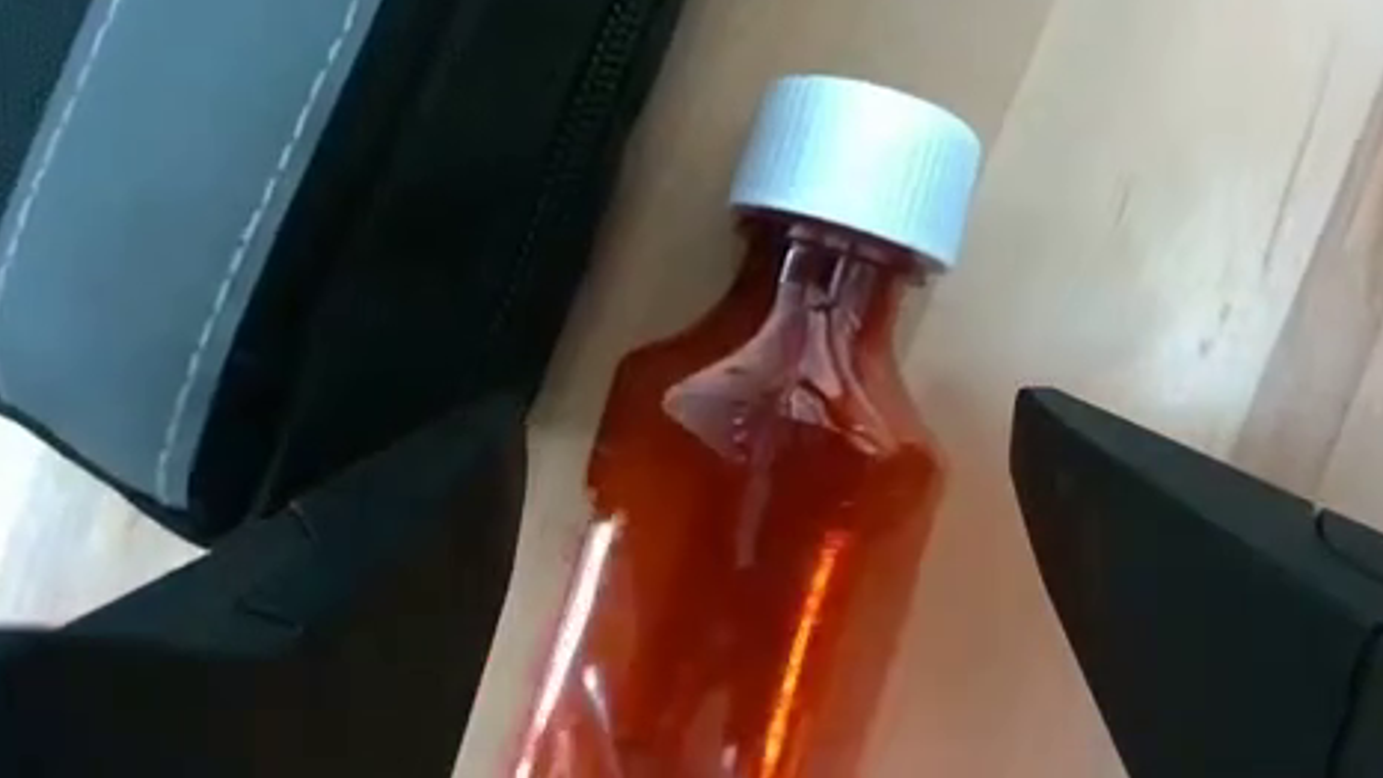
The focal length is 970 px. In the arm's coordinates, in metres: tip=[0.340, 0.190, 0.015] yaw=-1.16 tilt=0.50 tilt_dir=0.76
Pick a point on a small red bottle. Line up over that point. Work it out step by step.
Small red bottle: at (755, 500)
Spot straight below the gripper: (783, 422)
Offset right in the image ≈ -0.003 m
Offset up in the image ≈ -0.010 m
Image right, in the arm's axes = (cos(yaw), sin(yaw)) = (cos(-1.16), sin(-1.16)) = (0.399, -0.917)
Image up, in the arm's axes = (-sin(yaw), cos(yaw)) = (0.917, 0.399)
Move = offset right × image right + offset up × image up = -0.003 × (0.399, -0.917) + (-0.010) × (0.917, 0.399) = (-0.010, -0.001) m
New position = tip + move = (0.340, 0.190) + (-0.010, -0.001) = (0.330, 0.189) m
Length of the move = √((-0.010)² + (-0.001)²) = 0.010 m
Lined up before moving (within 0.02 m)? 0.010 < 0.02, so yes
